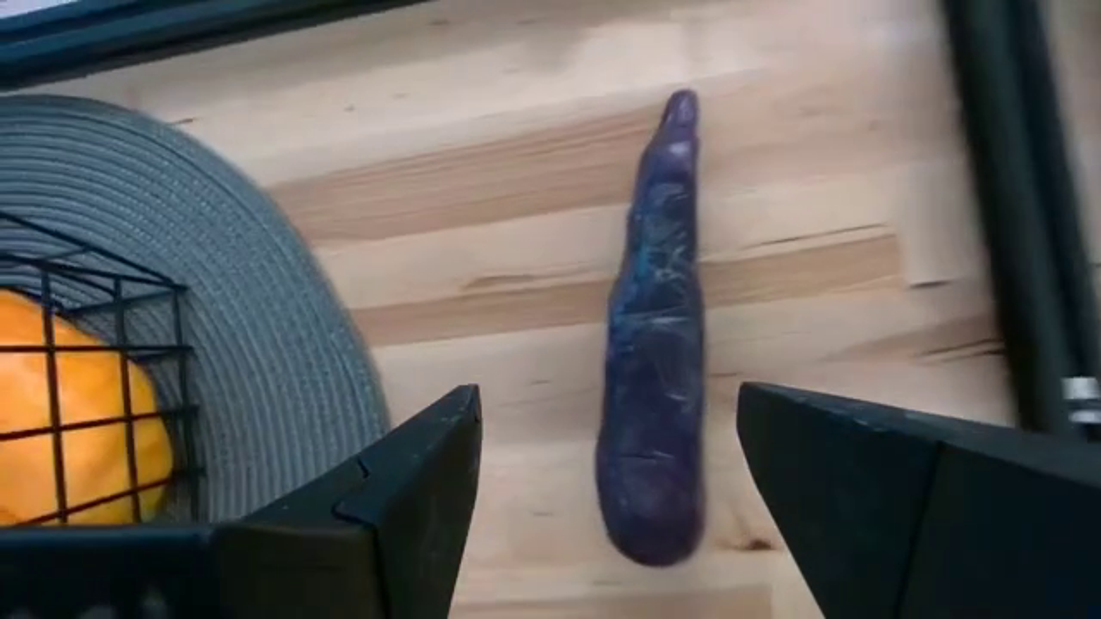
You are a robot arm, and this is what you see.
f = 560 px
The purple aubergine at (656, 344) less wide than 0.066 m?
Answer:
yes
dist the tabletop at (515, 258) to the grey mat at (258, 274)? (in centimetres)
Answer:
Roughly 11.2 cm in a straight line.
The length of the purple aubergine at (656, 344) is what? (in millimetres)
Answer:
Approximately 149 mm.
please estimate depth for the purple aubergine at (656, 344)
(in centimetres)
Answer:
Somewhere near 18.1 cm.
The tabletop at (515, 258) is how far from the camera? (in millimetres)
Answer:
Roughly 224 mm.
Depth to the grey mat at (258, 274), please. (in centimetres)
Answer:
23.7 cm, roughly.
